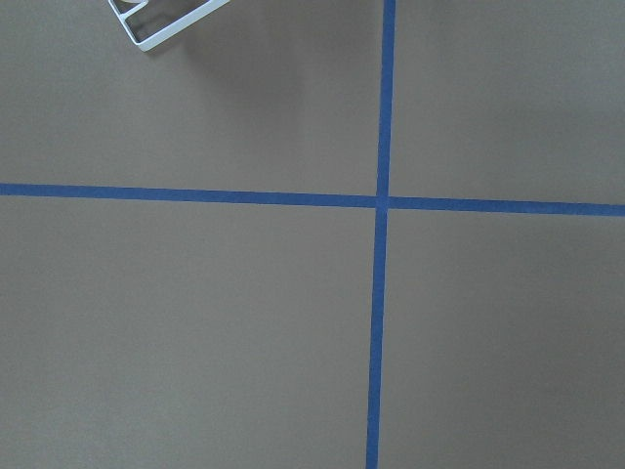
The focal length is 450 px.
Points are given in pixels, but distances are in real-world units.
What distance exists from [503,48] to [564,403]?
0.298 m

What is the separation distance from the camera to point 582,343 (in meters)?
0.376

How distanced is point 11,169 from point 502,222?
417mm

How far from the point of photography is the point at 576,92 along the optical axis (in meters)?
0.371

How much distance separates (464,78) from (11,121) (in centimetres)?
38.3

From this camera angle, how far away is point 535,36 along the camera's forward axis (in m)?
0.371

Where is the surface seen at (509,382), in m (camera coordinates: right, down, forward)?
(0.164, 0.121, 0.378)

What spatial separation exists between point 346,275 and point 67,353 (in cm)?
24.8

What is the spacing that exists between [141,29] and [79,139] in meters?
0.105

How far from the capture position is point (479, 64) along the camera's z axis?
0.373m

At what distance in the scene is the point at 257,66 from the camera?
378 mm

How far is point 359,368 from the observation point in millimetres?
382

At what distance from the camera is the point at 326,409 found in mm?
383

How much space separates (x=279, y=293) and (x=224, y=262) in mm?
54

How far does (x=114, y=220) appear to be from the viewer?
385 mm

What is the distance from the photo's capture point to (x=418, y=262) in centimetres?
37.8

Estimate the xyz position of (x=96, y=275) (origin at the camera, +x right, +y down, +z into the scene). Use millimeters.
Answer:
(-185, 32, 387)

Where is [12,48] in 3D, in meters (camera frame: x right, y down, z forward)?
(-0.256, -0.161, 0.384)
